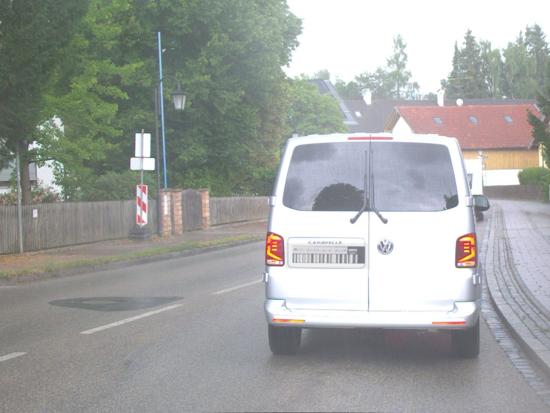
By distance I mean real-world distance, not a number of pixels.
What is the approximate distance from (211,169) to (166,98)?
340 centimetres

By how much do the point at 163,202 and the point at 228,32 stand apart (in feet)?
27.9

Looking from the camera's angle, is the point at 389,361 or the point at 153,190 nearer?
the point at 389,361

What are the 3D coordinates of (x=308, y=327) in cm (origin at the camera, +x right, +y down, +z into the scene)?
(27, 97, 954)

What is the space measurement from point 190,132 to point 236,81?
7.76ft

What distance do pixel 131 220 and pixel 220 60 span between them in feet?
33.4

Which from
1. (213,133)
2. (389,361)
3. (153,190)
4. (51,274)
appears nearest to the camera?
(389,361)

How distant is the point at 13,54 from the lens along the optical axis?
873 inches

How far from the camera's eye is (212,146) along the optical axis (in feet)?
133

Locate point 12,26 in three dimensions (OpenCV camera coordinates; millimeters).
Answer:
(-4929, -3356, 22206)

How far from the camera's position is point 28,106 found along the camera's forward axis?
22768mm

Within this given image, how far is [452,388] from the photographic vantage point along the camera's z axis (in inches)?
365

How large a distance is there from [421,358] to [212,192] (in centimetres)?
3171

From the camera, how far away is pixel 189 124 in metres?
41.7

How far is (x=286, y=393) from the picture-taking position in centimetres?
902

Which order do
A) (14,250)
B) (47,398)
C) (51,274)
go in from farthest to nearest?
(14,250) > (51,274) > (47,398)

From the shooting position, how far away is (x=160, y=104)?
39431mm

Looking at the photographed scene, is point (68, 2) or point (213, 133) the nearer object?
point (68, 2)

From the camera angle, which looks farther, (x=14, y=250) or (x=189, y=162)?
(x=189, y=162)

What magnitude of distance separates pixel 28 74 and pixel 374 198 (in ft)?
45.7

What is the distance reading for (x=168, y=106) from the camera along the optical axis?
1555 inches

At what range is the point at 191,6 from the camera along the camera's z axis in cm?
4008

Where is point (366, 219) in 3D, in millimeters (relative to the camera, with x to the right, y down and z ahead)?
(744, 102, 9566)
